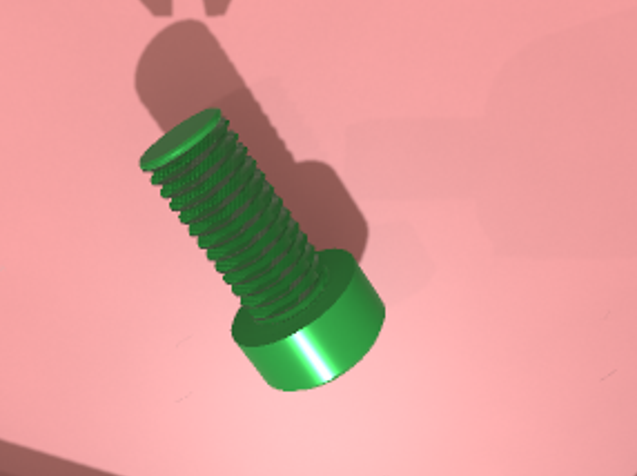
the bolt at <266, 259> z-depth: 12.1 cm
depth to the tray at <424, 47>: 12.9 cm
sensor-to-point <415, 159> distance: 13.6 cm
